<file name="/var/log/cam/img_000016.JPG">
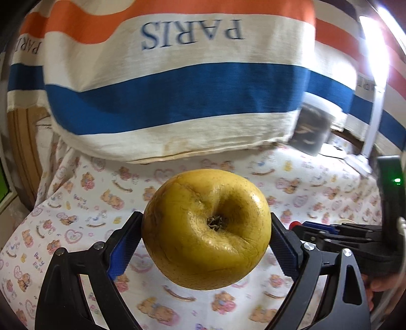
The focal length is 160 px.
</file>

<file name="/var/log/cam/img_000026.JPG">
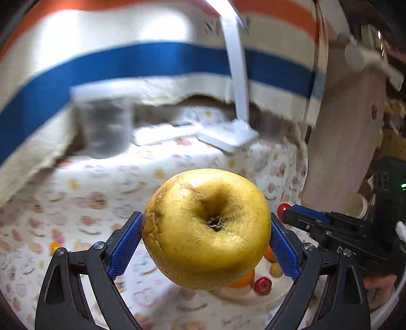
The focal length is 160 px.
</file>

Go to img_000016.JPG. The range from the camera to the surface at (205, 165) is 24.3 cm.
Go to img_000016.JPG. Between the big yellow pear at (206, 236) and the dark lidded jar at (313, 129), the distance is 26.2 cm.
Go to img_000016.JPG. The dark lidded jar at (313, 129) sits 21.7 cm from the camera.
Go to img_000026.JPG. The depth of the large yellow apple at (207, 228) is 7.9 cm.
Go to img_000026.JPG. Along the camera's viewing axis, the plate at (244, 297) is 16.4 cm out.
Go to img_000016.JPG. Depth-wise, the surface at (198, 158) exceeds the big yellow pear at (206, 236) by 16.4 cm.
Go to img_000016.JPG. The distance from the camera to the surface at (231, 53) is 14.1 cm.
